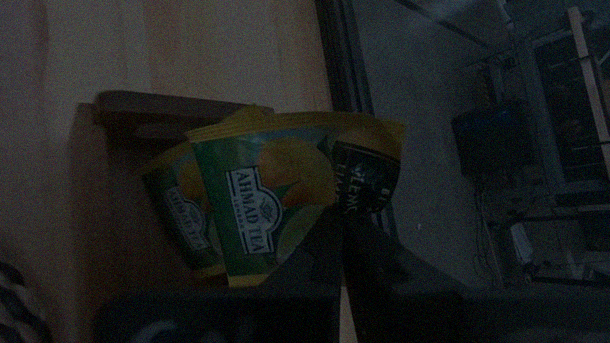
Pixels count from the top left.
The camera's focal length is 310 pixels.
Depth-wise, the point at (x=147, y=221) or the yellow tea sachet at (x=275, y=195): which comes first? the yellow tea sachet at (x=275, y=195)
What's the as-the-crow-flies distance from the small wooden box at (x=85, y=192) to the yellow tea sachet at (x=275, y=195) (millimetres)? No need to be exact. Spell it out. sixty-six millimetres
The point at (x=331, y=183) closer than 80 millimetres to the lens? no
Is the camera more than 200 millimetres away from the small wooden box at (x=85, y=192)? no
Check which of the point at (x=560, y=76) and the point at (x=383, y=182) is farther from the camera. the point at (x=560, y=76)
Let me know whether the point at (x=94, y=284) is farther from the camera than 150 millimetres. no
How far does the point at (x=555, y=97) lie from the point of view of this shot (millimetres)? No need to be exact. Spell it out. two thousand one hundred five millimetres
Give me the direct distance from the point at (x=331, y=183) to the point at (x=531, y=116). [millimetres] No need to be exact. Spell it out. two thousand five hundred fifty-seven millimetres
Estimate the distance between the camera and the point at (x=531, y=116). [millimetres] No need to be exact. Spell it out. two thousand ninety-nine millimetres
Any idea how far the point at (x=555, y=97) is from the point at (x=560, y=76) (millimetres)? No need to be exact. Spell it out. one hundred thirty-eight millimetres
